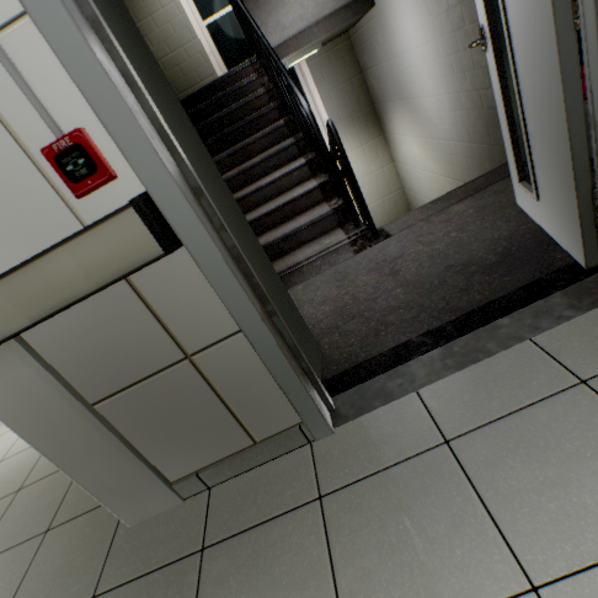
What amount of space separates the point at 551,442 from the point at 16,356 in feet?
5.80

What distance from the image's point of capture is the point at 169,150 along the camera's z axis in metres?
1.28

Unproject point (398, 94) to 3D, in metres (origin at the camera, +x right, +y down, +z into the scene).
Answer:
(1.37, -2.77, 5.60)

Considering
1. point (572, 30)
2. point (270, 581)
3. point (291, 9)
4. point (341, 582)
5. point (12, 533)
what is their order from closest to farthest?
1. point (341, 582)
2. point (270, 581)
3. point (572, 30)
4. point (12, 533)
5. point (291, 9)

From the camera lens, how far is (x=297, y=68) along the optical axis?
676 centimetres

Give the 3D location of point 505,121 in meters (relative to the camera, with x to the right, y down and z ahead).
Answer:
(1.14, -0.97, 2.22)

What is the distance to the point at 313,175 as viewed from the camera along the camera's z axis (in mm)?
3767

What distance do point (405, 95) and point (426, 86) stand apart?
0.77 meters

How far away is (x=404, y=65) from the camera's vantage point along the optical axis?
196 inches

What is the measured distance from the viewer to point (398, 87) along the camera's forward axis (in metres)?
5.50

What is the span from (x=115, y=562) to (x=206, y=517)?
439 mm

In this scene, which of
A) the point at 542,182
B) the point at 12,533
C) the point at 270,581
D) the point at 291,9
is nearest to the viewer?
the point at 270,581

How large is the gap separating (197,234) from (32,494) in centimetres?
223

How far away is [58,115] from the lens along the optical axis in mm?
1122

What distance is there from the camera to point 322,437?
1635 millimetres

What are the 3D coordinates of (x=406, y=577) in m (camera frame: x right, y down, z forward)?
(0.30, 0.78, 1.03)

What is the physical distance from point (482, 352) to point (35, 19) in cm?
177

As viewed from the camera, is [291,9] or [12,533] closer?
[12,533]

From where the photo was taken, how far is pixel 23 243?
124 cm

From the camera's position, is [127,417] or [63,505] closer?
[127,417]

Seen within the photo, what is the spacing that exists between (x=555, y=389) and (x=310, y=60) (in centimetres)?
670

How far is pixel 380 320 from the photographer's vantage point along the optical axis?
2.19 metres

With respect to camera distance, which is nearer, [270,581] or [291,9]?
[270,581]
